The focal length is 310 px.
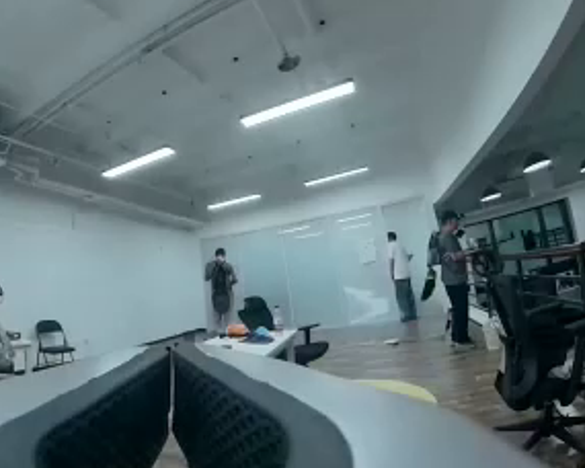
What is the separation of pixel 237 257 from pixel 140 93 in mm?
4729

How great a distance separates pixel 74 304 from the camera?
4.159m

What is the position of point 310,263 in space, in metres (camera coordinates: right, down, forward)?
(0.410, 0.649, 7.102)

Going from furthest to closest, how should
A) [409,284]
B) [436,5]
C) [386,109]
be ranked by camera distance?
1. [409,284]
2. [386,109]
3. [436,5]

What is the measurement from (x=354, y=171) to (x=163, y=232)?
4.270m

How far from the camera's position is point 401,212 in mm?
6861

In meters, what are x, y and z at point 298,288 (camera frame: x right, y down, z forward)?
(0.156, 1.194, 7.108)

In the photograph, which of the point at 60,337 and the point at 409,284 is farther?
the point at 409,284

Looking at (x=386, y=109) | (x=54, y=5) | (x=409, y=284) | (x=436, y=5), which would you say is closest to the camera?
(x=54, y=5)

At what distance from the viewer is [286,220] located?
23.809 ft

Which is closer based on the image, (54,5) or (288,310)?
(54,5)

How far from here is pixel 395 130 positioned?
647.6 cm

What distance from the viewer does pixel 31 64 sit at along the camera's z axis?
2.060 meters

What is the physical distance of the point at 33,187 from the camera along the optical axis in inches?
143.32

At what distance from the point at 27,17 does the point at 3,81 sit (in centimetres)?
103.5

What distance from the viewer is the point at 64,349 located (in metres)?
3.444

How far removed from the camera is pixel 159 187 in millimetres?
5715

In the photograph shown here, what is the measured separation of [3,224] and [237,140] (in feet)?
14.088

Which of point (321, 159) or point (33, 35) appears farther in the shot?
point (321, 159)

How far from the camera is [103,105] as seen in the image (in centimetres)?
341.9

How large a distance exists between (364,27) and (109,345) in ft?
20.119

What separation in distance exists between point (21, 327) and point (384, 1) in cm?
616.0

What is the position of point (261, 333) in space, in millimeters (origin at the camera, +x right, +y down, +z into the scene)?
(-207, 758, 2379)
